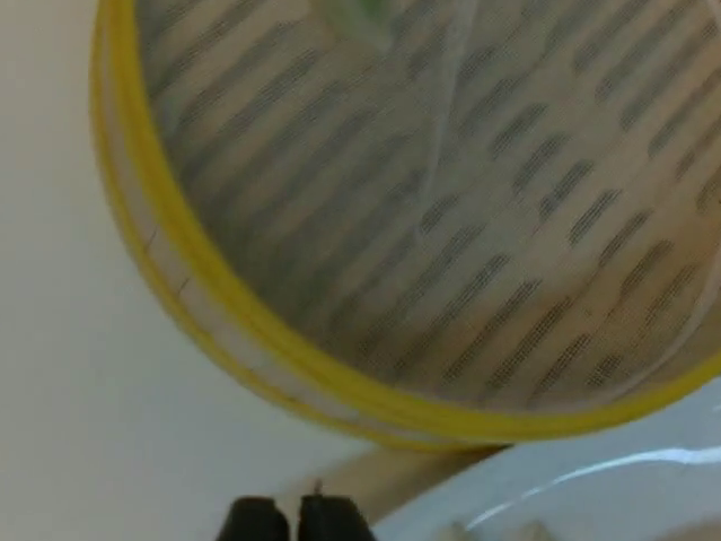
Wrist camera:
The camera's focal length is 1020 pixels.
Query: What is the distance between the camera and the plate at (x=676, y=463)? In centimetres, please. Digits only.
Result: 39.3
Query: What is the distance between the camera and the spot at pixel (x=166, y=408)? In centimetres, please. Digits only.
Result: 34.8
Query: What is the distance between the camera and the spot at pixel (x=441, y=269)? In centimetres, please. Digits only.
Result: 35.8
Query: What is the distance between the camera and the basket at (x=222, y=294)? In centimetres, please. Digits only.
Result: 29.8
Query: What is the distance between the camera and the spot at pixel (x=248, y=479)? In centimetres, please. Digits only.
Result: 35.3
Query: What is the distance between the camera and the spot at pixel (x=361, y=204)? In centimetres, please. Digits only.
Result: 35.5
